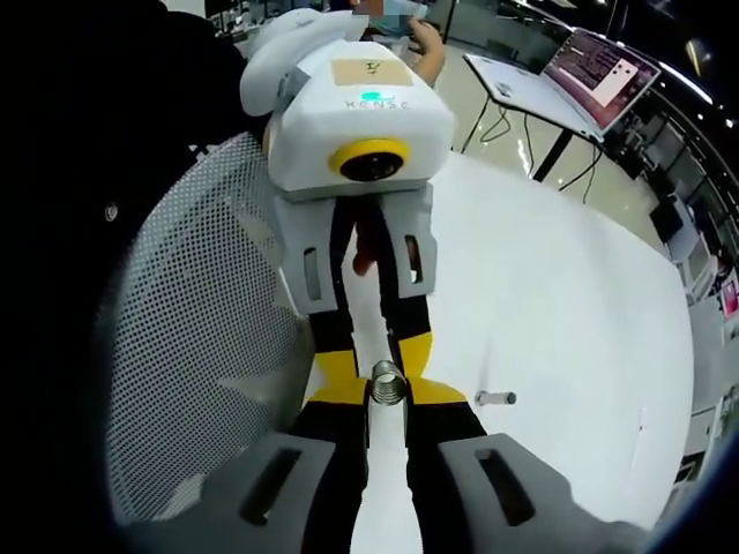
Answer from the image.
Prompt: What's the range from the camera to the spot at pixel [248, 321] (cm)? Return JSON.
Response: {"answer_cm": 19.0}

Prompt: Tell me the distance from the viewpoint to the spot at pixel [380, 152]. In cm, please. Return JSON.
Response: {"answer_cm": 7.0}

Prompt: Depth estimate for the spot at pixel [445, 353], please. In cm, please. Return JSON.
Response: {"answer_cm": 24.0}

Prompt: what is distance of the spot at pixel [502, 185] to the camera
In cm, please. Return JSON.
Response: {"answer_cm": 37.8}

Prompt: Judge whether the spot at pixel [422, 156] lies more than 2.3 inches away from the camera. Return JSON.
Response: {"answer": true}

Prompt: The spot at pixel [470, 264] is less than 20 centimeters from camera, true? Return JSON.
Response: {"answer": false}

